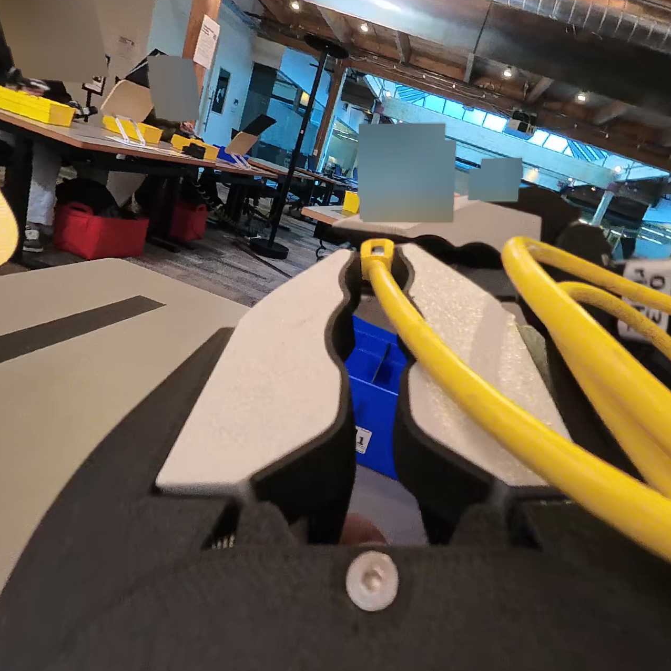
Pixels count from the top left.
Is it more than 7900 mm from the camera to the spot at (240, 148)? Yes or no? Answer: No
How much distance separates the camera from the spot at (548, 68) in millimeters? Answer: Approximately 3464 mm
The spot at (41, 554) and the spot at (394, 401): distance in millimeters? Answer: Approximately 399 mm
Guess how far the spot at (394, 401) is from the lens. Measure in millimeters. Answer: Approximately 447 mm
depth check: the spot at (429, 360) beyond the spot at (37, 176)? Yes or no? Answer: No
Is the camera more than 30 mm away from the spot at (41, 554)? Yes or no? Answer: Yes
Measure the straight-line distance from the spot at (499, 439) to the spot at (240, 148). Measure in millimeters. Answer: Approximately 3984 mm
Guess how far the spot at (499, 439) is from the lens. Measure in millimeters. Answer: Approximately 66 mm
